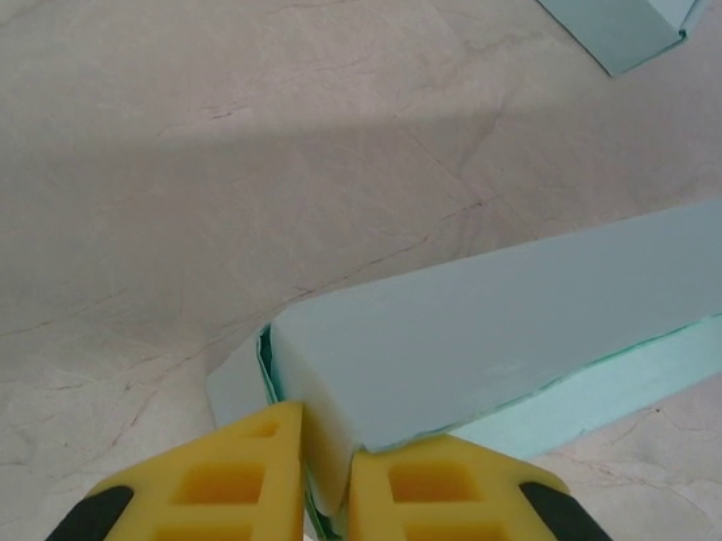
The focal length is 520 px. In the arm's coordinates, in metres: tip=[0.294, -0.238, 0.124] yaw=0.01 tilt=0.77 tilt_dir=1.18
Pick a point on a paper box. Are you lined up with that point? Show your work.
Paper box: at (517, 348)
Where the gripper would land if lowered straight down: (323, 432)
Gap right in the image ≈ 0.035 m
Gap up in the image ≈ 0.015 m
Image right, in the arm's axes = (cos(yaw), sin(yaw)) = (cos(0.01), sin(0.01)) = (1.000, 0.010)
Image up, in the arm's axes = (-sin(yaw), cos(yaw)) = (-0.010, 1.000)
Move = gap right · image right + gap up · image up = 0.035 · (1.000, 0.010) + 0.015 · (-0.010, 1.000) = (0.035, 0.015) m
Target = tip + move = (0.294, -0.238) + (0.035, 0.015) = (0.329, -0.223) m
Distance to move = √(0.035² + 0.015²) = 0.038 m
Lined up (within 0.02 m)? 0.038 ≥ 0.02, so no
